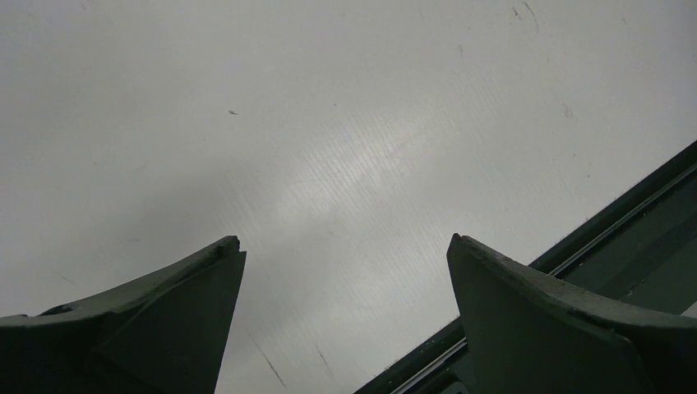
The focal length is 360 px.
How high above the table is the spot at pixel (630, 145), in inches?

0.0 inches

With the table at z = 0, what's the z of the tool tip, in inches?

6.7 inches

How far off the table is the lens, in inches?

12.4 inches

